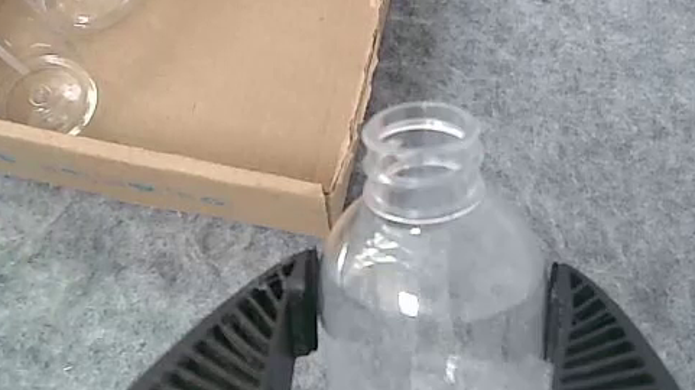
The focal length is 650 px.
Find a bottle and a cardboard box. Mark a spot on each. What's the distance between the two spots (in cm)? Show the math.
Bottle: at (432, 266), depth ~ 12.8 cm
Cardboard box: at (233, 78), depth ~ 27.8 cm
Gap across the image ~ 9.7 cm
Depth gap = 27.8 - 12.8 = 15.0 cm
Total distance = sqrt(gap across the image**2 + depth gap**2) = sqrt(9.7**2 + 15.0**2) = 17.9 cm
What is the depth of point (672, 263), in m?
0.254
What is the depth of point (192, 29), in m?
0.286
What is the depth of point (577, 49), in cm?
29.5
